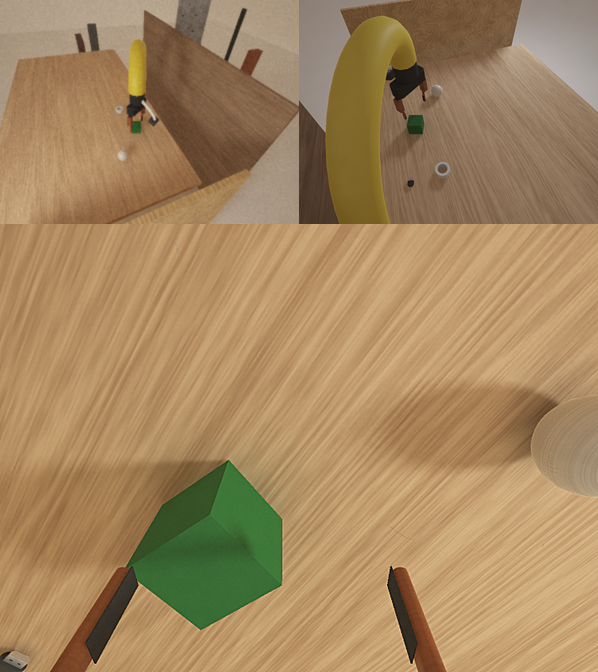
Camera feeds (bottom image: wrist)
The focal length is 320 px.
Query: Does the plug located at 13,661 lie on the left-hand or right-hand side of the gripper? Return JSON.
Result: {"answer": "left"}
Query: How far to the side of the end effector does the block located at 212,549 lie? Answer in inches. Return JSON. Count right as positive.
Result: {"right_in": -1}
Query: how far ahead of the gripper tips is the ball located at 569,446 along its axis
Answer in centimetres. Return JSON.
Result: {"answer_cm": 4}
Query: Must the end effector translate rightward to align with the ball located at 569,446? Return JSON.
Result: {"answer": true}
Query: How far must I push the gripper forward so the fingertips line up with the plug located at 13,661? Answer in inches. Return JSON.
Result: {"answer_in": 2}
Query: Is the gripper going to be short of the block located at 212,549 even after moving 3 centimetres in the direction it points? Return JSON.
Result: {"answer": false}
